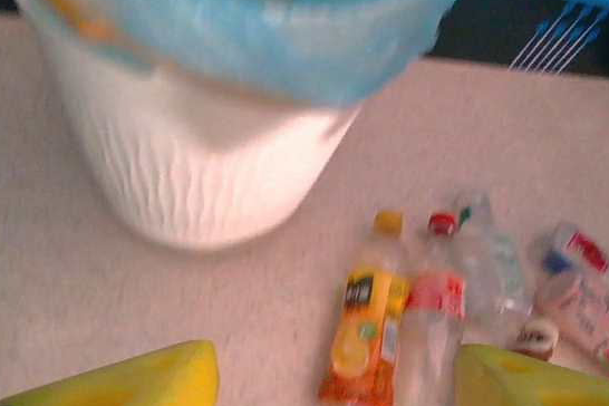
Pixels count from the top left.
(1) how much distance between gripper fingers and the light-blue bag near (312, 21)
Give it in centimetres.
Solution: roughly 14.4 centimetres
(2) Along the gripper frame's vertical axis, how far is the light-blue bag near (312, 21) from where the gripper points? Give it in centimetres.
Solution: up by 5.9 centimetres
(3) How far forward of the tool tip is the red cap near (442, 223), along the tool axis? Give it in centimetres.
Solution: roughly 35.8 centimetres
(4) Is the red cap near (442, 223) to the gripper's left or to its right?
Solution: right
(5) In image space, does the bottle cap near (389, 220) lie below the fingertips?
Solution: no
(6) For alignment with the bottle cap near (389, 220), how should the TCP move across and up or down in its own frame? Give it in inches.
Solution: right by 2.2 inches, down by 5.9 inches
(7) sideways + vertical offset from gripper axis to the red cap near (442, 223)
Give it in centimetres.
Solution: right by 11.8 centimetres, down by 16.5 centimetres
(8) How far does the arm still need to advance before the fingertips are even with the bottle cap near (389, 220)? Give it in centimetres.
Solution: roughly 33.7 centimetres
